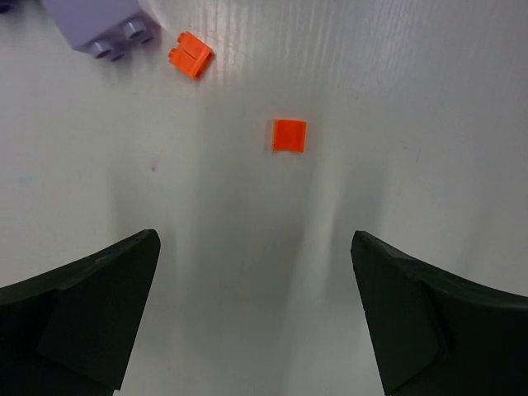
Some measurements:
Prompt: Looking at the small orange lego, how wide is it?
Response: ~1.7 cm

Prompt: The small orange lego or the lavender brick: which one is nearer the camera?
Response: The lavender brick

